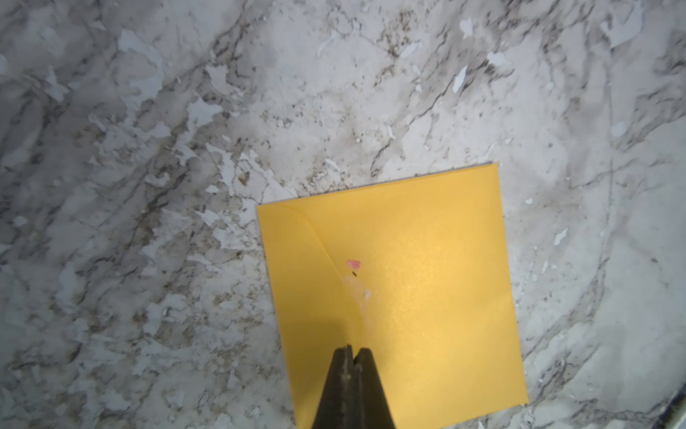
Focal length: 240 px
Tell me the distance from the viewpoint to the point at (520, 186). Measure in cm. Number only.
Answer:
11.6
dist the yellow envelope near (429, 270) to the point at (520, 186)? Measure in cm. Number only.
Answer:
5.9
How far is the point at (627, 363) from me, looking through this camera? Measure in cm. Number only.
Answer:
12.4
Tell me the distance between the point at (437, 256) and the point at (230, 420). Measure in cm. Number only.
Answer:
11.4
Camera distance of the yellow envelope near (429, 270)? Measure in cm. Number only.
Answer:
11.1
